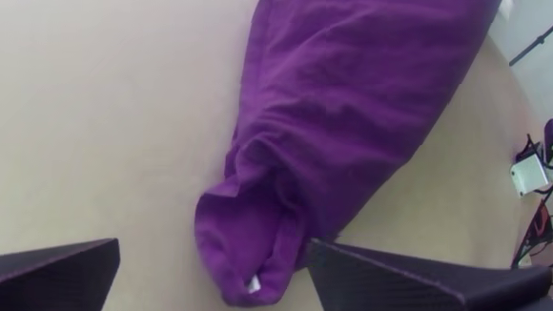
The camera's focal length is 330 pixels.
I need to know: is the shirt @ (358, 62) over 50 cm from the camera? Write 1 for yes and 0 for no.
0
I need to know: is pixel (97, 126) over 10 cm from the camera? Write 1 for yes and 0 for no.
1
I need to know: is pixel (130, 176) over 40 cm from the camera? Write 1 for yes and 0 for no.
0
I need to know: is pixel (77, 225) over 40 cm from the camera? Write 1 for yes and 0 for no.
0
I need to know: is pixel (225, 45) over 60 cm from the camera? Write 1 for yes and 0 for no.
0
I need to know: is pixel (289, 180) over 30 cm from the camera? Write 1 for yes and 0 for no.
0
